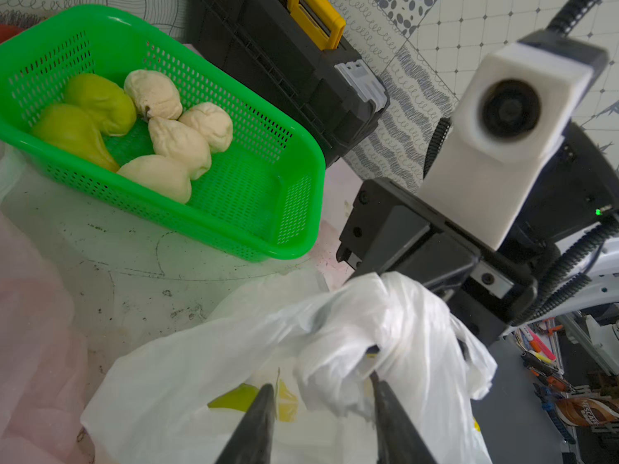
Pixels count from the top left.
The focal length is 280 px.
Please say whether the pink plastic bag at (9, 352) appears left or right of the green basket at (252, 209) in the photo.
Left
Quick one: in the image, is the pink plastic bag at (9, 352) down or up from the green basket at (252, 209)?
Down
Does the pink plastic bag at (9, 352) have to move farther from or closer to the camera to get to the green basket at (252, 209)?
Farther
